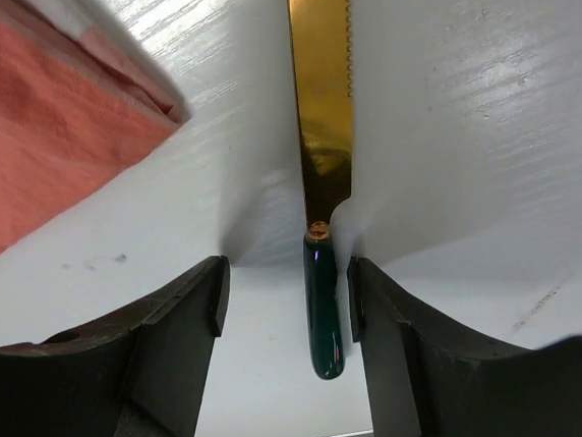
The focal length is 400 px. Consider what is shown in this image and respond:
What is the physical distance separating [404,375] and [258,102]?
79mm

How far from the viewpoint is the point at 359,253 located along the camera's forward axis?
0.144 meters

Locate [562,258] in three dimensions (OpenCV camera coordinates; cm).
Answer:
(9.5, 1.4, 13.6)

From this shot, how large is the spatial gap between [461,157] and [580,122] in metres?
0.032

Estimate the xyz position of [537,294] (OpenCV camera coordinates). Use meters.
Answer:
(0.094, 0.029, 0.147)

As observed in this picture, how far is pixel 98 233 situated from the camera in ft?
0.499

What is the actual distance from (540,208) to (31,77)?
15.0 centimetres

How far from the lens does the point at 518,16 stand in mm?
92

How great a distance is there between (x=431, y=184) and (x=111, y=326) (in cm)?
9.6

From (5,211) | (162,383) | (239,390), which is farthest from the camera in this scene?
(239,390)

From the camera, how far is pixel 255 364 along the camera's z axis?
196 mm

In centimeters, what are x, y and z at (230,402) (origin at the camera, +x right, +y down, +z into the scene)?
(-3.4, 10.3, 22.3)

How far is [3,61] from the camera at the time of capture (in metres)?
0.098

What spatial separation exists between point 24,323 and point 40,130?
12.9 cm

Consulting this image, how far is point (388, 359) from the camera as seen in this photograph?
92mm

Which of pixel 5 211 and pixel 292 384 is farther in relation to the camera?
pixel 292 384

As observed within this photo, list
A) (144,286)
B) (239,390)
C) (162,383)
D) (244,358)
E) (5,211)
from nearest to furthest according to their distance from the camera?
(162,383)
(5,211)
(144,286)
(244,358)
(239,390)

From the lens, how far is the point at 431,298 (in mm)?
155

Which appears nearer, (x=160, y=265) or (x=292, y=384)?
(x=160, y=265)

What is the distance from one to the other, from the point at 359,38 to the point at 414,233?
0.067 metres

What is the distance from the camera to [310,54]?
0.100 meters

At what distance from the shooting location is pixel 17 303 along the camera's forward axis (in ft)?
0.606
